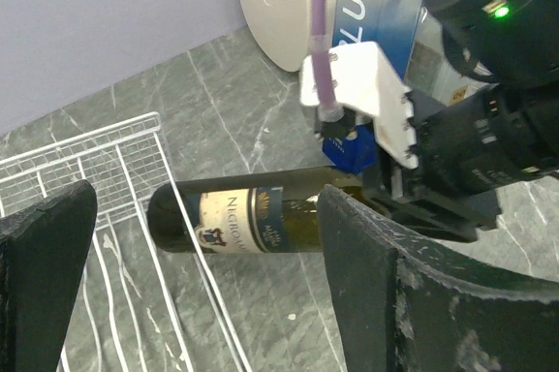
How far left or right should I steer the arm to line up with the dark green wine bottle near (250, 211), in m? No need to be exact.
0.03m to the right to line up with the dark green wine bottle near (250, 211).
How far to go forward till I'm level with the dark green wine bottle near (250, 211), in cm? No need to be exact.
Looks like 10cm.
